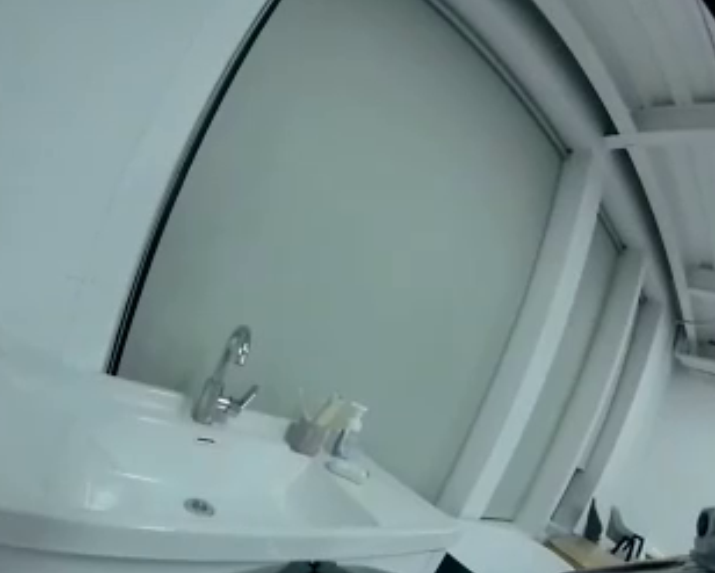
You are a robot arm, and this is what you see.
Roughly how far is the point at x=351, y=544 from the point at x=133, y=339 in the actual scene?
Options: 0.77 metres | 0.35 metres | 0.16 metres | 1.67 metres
0.77 metres
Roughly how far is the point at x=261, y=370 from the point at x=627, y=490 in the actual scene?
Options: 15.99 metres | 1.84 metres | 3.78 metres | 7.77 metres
3.78 metres
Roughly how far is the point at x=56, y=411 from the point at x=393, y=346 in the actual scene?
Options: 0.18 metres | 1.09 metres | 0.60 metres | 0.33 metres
1.09 metres
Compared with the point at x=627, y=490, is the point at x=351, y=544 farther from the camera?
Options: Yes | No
No
